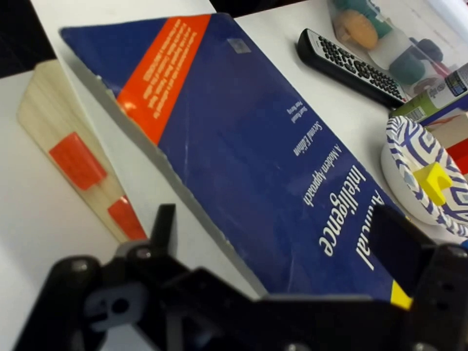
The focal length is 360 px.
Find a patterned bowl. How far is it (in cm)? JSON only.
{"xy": [414, 150], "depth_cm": 44.5}
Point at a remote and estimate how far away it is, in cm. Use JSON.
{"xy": [322, 55], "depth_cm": 42.8}
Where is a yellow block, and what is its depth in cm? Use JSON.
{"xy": [433, 179], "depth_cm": 38.3}
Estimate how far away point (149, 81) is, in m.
0.187
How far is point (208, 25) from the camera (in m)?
0.251
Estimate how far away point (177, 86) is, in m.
0.199
